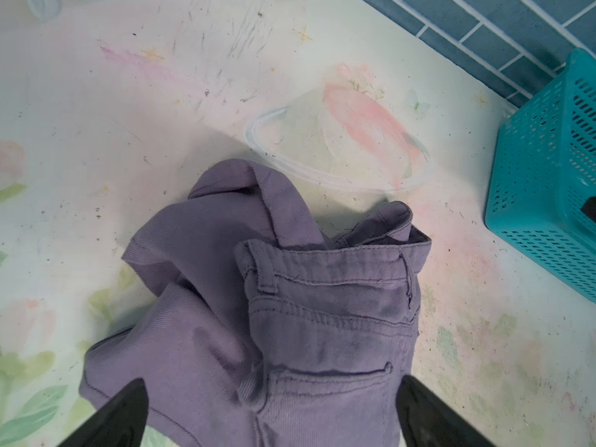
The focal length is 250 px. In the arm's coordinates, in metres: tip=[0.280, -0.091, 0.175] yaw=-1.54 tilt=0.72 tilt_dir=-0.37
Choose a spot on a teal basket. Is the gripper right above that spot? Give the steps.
Teal basket: pixel (569, 154)
Going straight down, the gripper lands at: (224, 336)
Offset right in the picture ≈ 0.407 m
Offset up in the picture ≈ 0.183 m
Picture right, in the arm's axes = (cos(yaw), sin(yaw)) = (cos(-1.54), sin(-1.54)) = (0.031, -1.000)
Picture up, in the arm's axes = (-sin(yaw), cos(yaw)) = (1.000, 0.031)
Move = offset right · picture right + offset up · picture up = 0.407 · (0.031, -1.000) + 0.183 · (1.000, 0.031) = (0.196, -0.401) m
Target = tip + move = (0.280, -0.091) + (0.196, -0.401) = (0.476, -0.492) m
Distance to move = √(0.196² + (-0.401)²) = 0.446 m
Lined up (within 0.02 m)? 0.446 ≥ 0.02, so no
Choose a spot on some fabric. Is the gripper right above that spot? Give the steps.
Fabric: pixel (269, 349)
Going straight down, the gripper lands at: (224, 336)
Offset right in the picture ≈ 0.014 m
Offset up in the picture ≈ 0.002 m
Picture right, in the arm's axes = (cos(yaw), sin(yaw)) = (cos(-1.54), sin(-1.54)) = (0.031, -1.000)
Picture up, in the arm's axes = (-sin(yaw), cos(yaw)) = (1.000, 0.031)
Move = offset right · picture right + offset up · picture up = 0.014 · (0.031, -1.000) + 0.002 · (1.000, 0.031) = (0.002, -0.014) m
Target = tip + move = (0.280, -0.091) + (0.002, -0.014) = (0.282, -0.105) m
Distance to move = √(0.002² + (-0.014)²) = 0.014 m
Lined up (within 0.02 m)? 0.014 < 0.02, so yes
